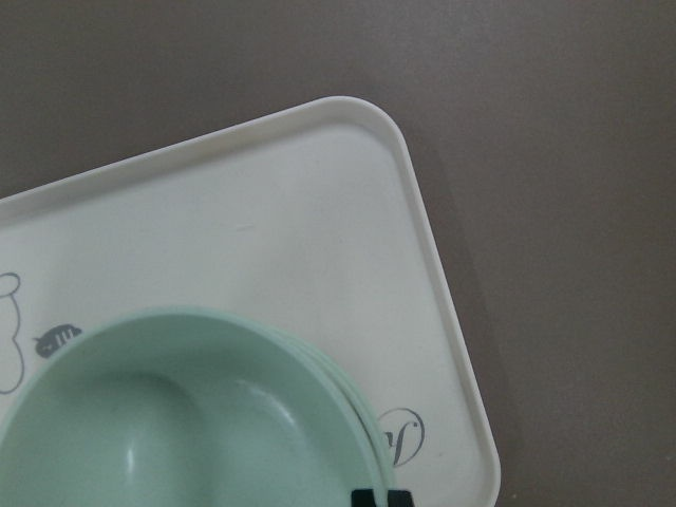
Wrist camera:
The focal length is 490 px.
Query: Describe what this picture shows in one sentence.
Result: A stack of pale green bowls sits on an off-white tray with grey printed designs, on a plain grey-brown surface.
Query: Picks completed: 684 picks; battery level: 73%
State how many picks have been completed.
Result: 684 picks
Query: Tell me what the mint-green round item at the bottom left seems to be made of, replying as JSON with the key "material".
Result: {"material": "plastic"}
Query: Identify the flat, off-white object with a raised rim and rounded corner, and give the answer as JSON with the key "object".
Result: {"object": "tray"}
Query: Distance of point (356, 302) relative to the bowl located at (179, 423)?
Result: About 3.9 inches.
